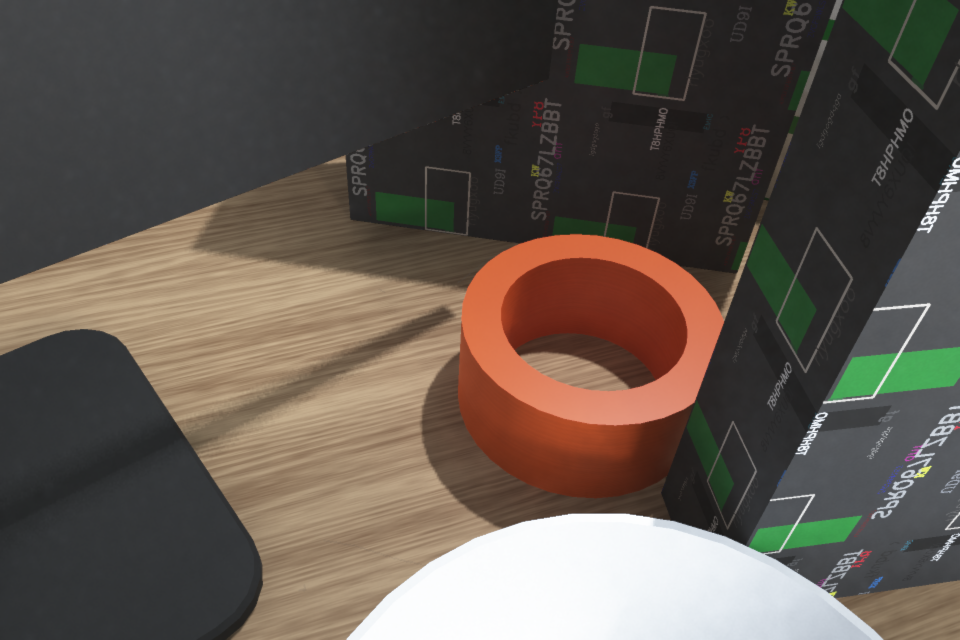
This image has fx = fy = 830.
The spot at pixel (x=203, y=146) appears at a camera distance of 10 in.
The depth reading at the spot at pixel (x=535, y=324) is 15 in.
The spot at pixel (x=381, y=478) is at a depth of 13 in.
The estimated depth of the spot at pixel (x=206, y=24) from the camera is 9 in.
